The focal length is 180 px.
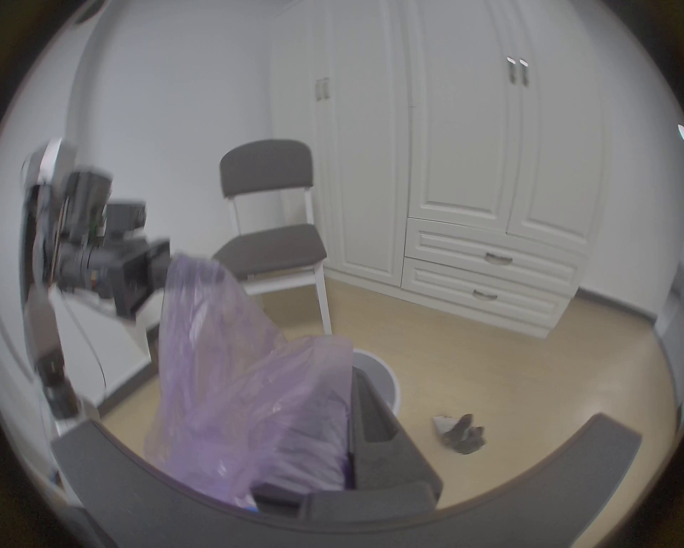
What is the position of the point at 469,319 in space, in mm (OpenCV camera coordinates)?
(624, 219, 788)

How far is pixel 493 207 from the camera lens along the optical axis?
53.1 cm

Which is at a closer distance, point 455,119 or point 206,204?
point 455,119

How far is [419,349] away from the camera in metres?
0.687

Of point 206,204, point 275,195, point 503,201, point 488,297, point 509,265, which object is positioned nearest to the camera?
point 503,201

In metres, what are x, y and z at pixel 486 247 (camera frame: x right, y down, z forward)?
(0.558, -0.105, 0.603)

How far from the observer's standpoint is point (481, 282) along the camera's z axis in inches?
26.50

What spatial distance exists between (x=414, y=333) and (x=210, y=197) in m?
1.309

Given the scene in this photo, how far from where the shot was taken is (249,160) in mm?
616

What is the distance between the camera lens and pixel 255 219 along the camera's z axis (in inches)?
46.93

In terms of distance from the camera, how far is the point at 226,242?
105.3 cm

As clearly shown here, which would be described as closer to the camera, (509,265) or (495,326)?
(509,265)

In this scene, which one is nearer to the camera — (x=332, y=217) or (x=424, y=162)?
(x=424, y=162)

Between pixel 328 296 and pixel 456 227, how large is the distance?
73.4cm

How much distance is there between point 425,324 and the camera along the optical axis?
0.804 meters

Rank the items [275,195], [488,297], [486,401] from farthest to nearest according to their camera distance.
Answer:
1. [275,195]
2. [488,297]
3. [486,401]

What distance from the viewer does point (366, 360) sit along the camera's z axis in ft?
1.458

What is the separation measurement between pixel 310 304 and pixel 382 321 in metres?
0.401

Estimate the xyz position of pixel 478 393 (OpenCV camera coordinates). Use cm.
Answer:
(47.0, 41.1, 48.2)

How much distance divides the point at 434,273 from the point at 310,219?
0.607m

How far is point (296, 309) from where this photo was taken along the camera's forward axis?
38.07 inches

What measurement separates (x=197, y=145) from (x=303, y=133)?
608 mm

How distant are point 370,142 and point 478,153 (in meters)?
0.425
